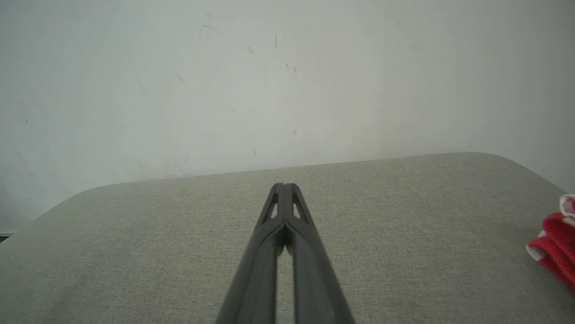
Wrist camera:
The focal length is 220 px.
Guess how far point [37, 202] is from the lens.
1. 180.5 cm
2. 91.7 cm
2. 91.7 cm

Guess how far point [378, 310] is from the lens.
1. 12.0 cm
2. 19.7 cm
2. 19.7 cm

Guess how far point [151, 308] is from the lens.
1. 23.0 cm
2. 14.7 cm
1. 23.0 cm

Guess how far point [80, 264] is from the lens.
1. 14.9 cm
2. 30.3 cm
2. 30.3 cm

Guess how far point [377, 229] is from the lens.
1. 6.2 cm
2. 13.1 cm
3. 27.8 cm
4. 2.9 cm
3. 27.8 cm

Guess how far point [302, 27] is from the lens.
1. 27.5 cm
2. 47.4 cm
2. 47.4 cm

